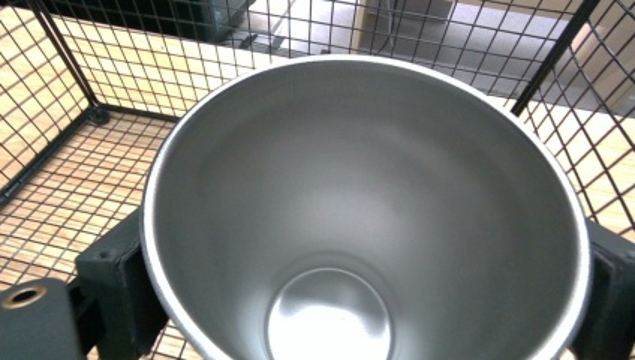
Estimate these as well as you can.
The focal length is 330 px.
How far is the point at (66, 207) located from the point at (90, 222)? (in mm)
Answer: around 24 millimeters
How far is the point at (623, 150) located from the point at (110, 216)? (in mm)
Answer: around 422 millimeters
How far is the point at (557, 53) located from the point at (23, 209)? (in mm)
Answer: around 337 millimeters
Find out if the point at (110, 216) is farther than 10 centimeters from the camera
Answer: yes
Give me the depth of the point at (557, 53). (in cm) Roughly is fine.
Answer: around 17 centimeters
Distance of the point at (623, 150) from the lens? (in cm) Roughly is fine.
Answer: around 29 centimeters
